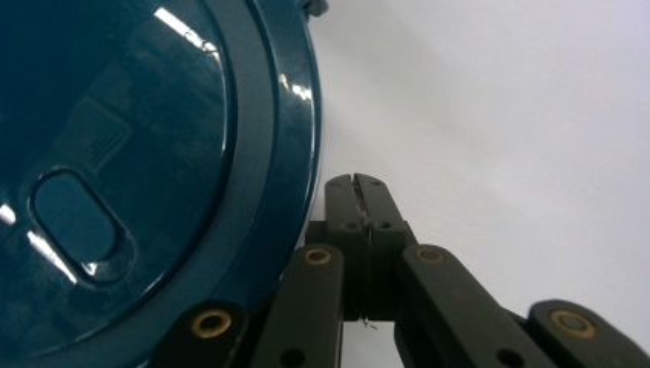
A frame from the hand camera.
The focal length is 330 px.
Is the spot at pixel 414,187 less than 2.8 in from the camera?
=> nope
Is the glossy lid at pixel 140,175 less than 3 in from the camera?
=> nope
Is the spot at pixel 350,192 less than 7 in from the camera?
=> yep
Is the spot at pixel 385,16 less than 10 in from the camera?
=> yep
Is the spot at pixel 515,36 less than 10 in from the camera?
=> yep
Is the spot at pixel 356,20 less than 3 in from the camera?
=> nope
